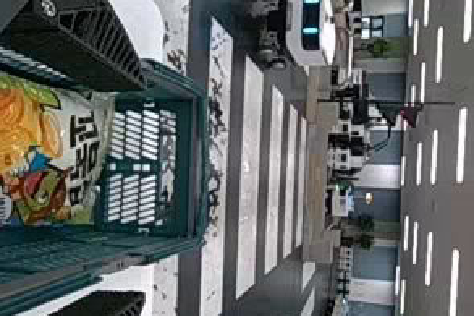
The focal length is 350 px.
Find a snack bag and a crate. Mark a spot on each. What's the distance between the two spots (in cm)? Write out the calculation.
Snack bag: at (46, 123), depth ≈ 33.9 cm
Crate: at (49, 274), depth ≈ 25.5 cm
Gap in the image plane ≈ 13.9 cm
Depth gap = 33.9 - 25.5 = 8.4 cm
Distance = √(gap in the image plane² + depth gap²) = √(13.9² + 8.4²) = 16.2 cm
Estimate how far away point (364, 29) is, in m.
12.97
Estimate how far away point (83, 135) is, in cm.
39.8
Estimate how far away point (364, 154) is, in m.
9.74
